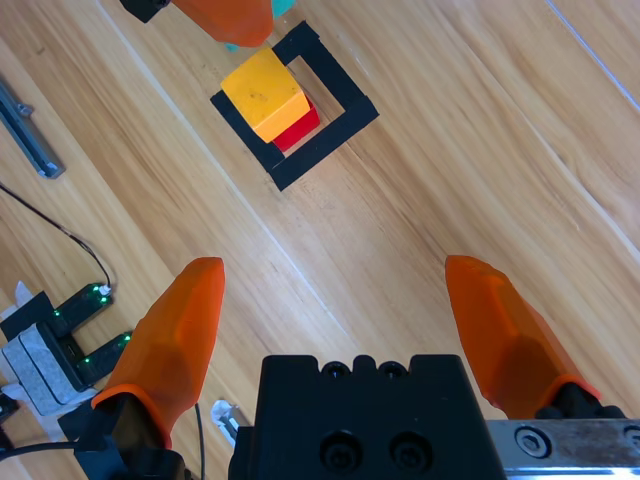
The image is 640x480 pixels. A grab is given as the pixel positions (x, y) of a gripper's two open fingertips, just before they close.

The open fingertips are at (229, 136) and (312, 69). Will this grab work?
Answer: Yes

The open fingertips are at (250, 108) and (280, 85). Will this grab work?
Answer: No

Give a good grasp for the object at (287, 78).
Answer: [[237, 132], [305, 74]]

